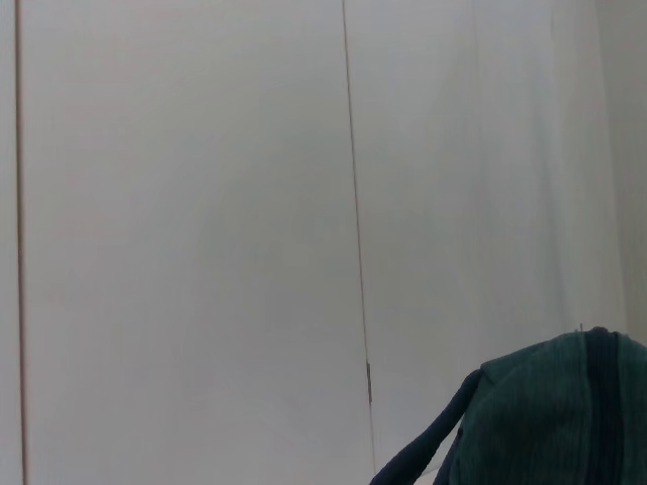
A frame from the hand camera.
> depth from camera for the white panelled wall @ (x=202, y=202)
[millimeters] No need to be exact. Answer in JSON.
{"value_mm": 519}
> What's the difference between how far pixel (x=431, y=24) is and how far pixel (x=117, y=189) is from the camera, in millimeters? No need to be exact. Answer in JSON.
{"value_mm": 403}
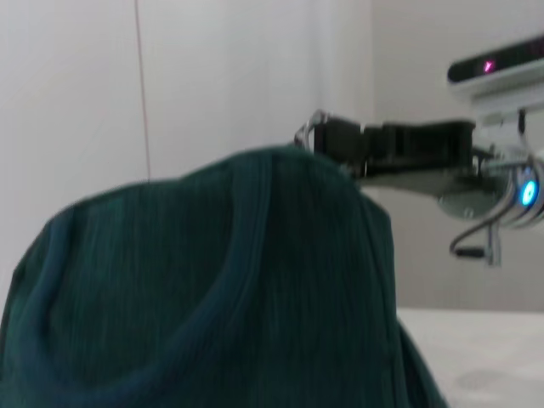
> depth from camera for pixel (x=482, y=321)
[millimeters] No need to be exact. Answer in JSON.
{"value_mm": 716}
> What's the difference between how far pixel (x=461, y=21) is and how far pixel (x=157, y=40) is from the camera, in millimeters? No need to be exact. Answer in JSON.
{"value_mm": 834}
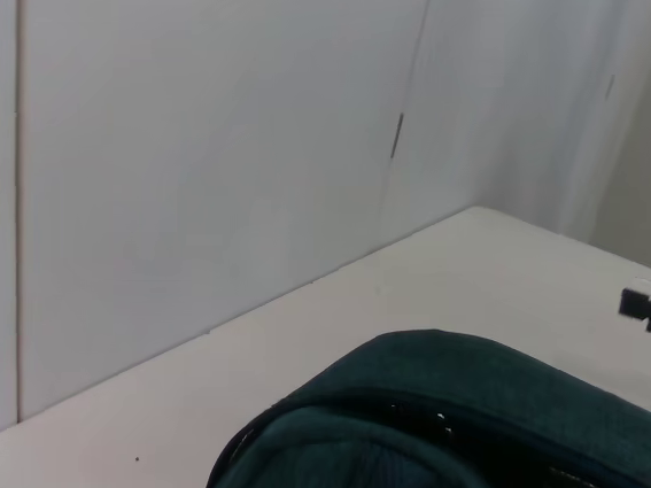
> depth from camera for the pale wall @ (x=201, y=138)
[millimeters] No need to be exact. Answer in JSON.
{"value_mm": 422}
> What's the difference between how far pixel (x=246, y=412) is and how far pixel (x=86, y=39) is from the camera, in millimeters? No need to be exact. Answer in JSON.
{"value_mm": 119}
